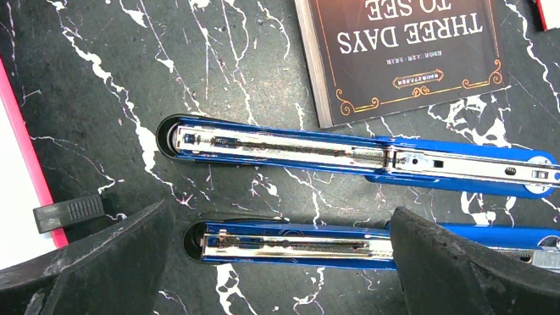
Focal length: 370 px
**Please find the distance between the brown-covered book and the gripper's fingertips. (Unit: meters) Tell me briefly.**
Looks like 0.166 m.

